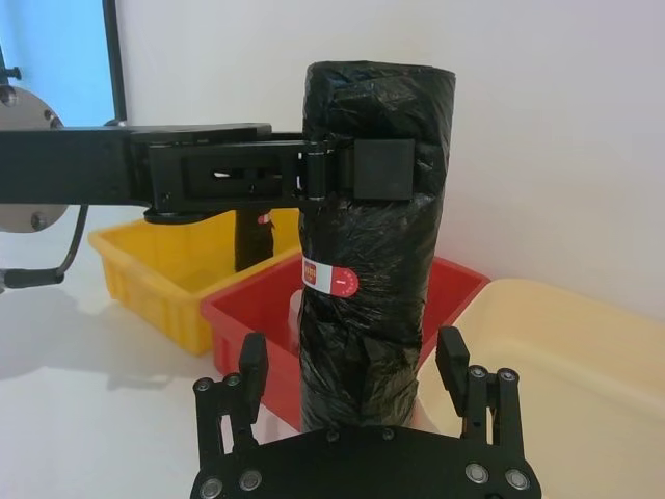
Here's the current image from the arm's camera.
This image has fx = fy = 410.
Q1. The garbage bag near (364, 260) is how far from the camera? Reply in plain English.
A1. In this image, the depth of the garbage bag near (364, 260) is roughly 0.143 m.

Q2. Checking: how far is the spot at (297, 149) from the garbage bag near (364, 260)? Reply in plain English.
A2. The distance from the spot at (297, 149) to the garbage bag near (364, 260) is 0.044 m.

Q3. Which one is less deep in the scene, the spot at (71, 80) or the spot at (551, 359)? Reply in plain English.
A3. Of the two, the spot at (71, 80) and the spot at (551, 359), the one nearest the camera is the spot at (551, 359).

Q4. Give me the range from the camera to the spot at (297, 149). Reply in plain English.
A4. Along the camera's viewing axis, the spot at (297, 149) is 0.127 m out.

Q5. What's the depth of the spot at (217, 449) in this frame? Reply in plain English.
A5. The spot at (217, 449) lies at roughly 0.120 m from the camera.

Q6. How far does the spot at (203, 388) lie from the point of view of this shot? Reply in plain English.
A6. The spot at (203, 388) appears at a camera distance of 0.142 m.

